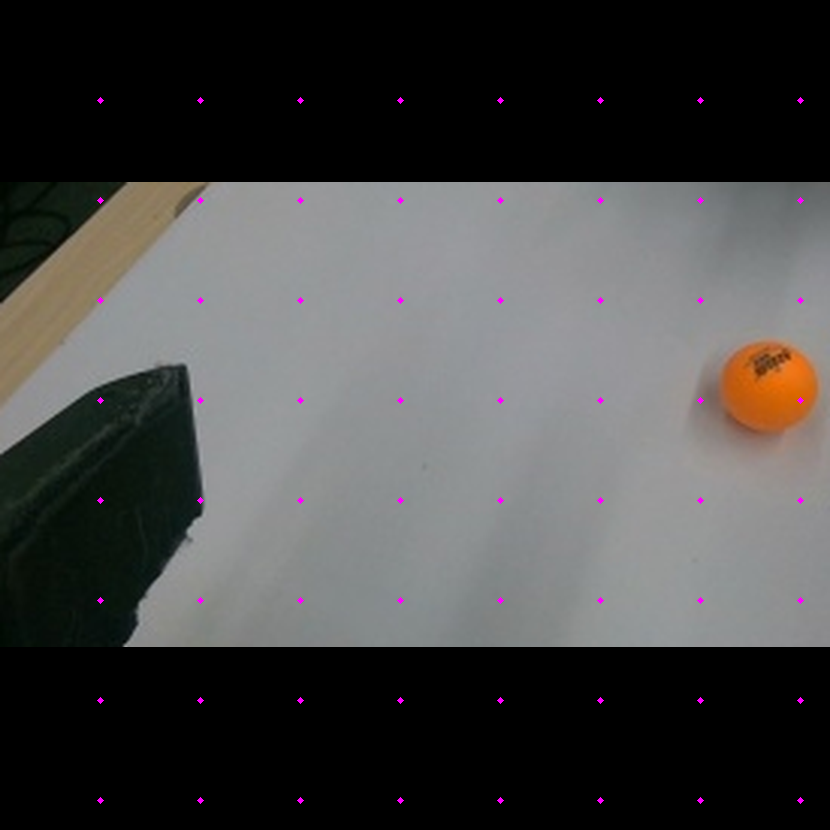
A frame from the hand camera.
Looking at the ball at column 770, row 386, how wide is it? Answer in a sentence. I'd put it at 40 millimetres.
